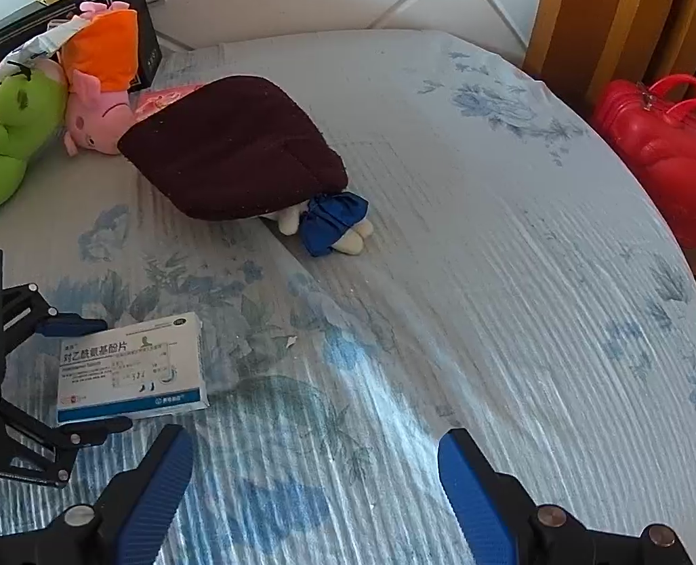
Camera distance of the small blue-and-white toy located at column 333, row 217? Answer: ~33.0 centimetres.
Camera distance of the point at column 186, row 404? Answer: ~25.9 centimetres.
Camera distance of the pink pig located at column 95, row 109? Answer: ~38.0 centimetres.
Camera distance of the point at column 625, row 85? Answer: ~49.4 centimetres.
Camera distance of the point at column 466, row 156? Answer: ~42.5 centimetres.
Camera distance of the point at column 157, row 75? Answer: ~53.4 centimetres.
